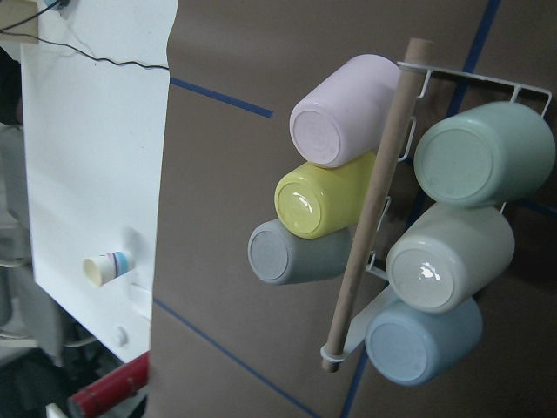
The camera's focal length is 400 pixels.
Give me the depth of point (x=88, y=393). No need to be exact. That's 32in.
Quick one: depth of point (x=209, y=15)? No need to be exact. Approximately 21in.
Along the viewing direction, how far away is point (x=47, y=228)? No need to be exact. Somewhere near 47in.
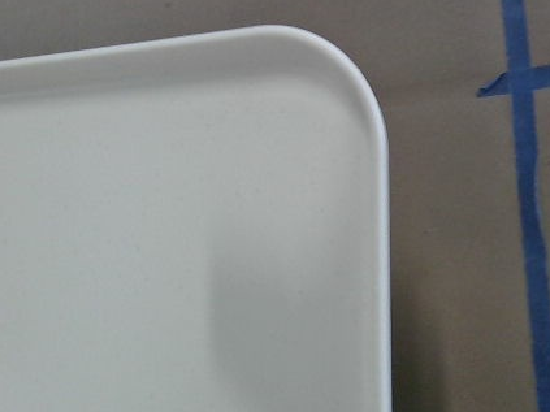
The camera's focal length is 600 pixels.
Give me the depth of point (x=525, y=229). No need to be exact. That's 10in.
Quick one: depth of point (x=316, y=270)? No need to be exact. Approximately 8in.
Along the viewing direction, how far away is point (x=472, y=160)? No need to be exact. Somewhere near 11in.
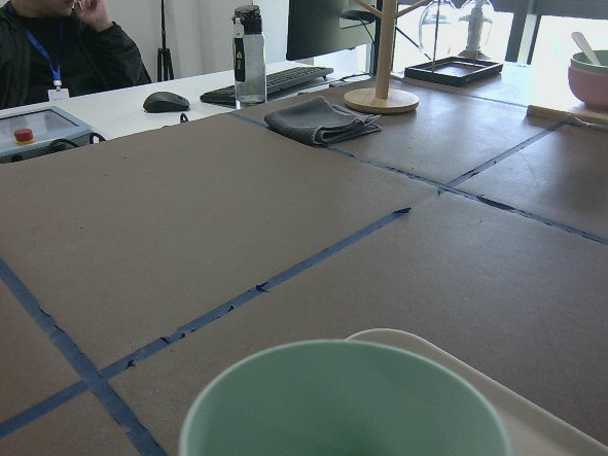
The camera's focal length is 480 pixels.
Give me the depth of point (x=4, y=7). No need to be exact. That's 56in.
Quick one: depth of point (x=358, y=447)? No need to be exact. Approximately 7in.
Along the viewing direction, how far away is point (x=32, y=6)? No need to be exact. Somewhere near 57in.
